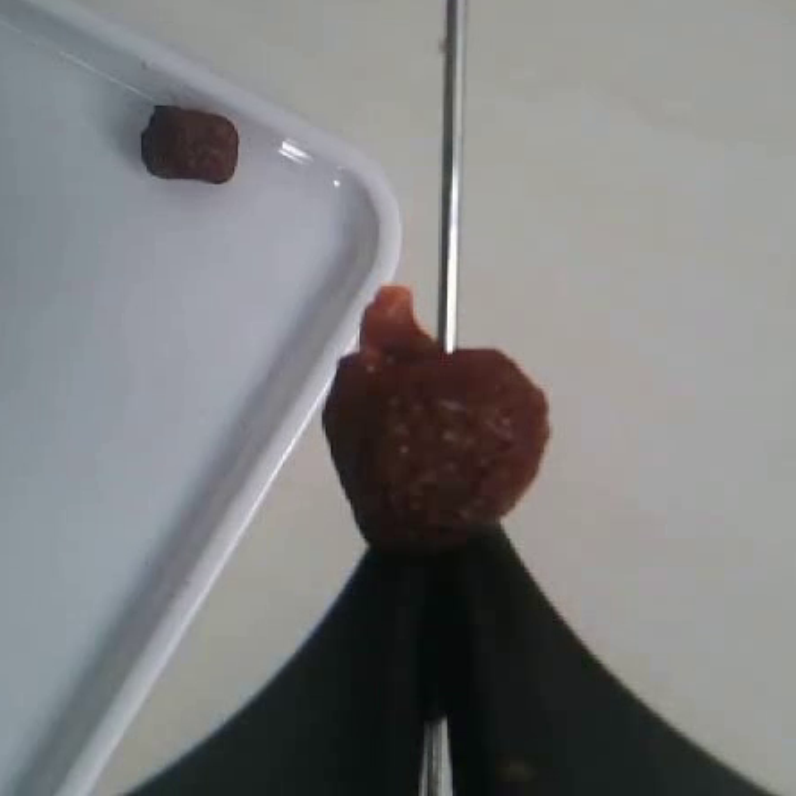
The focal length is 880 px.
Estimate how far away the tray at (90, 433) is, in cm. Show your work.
Physical span ≈ 18.9 cm
Edges: (132, 34), (132, 716)
Span in the image = 716 - 34 = 682 px
Distance = focal length * physical span / span in the image = 880 * 18.9 / 682 = 24.4 cm
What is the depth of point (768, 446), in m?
0.223
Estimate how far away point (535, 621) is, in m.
0.088
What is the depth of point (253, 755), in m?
0.065
